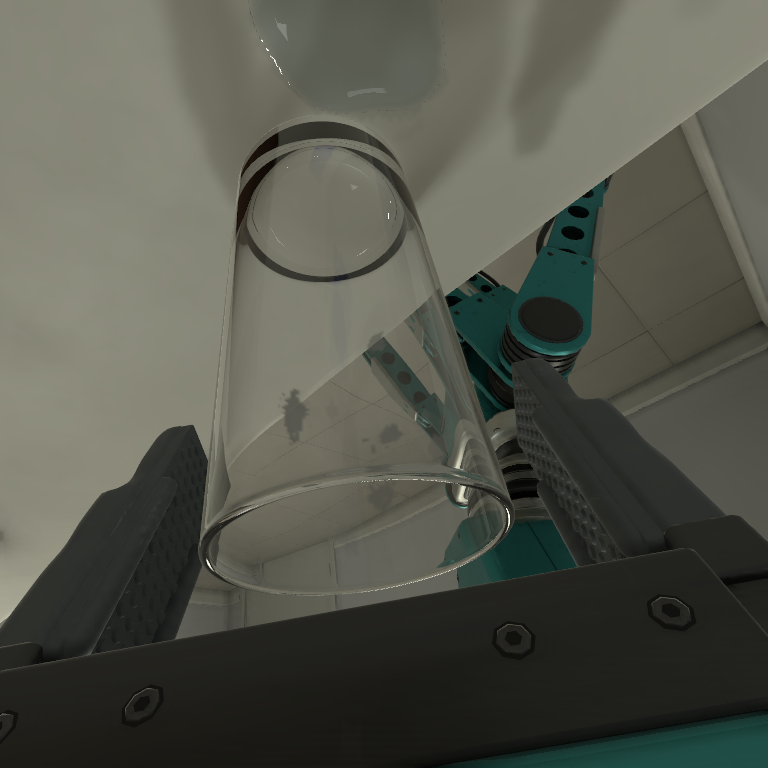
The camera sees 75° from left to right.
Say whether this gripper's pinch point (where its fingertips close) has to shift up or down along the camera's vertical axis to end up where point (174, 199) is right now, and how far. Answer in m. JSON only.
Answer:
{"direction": "up", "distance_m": 0.087}

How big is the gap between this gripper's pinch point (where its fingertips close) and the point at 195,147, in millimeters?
120

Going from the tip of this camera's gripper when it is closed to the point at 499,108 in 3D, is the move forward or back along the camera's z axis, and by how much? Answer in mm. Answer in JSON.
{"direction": "forward", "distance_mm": 30}

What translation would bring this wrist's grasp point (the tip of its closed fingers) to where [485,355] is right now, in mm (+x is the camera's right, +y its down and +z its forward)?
(122, -47, 411)

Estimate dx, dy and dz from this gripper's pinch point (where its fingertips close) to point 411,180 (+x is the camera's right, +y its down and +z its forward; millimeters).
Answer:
(18, -97, 48)

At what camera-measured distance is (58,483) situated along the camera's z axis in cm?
34.5

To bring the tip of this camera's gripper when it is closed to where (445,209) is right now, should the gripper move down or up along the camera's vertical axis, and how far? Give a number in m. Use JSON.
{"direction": "up", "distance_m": 0.090}

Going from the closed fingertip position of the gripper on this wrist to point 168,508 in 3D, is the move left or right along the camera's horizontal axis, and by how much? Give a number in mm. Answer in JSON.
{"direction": "left", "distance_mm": 46}

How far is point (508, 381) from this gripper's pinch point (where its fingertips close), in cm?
41.8

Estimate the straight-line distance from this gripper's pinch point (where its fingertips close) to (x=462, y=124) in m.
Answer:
0.122

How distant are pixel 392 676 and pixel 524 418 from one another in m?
0.095

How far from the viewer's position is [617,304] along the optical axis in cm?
162.9

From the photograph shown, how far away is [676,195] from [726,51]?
1369mm

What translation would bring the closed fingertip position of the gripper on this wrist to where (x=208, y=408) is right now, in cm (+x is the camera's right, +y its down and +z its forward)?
(-9.9, 0.0, 14.8)

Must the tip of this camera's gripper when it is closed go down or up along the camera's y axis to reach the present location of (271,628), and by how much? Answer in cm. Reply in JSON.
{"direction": "down", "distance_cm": 1.6}

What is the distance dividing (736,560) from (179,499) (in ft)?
0.388

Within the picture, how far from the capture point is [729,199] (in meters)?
1.228

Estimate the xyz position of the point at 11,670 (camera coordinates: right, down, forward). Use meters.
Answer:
(-0.049, 0.038, 0.066)

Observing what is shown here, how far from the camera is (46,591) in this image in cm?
9.2

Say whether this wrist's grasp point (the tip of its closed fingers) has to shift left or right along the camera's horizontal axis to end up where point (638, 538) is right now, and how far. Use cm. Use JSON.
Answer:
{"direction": "right", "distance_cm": 4.8}
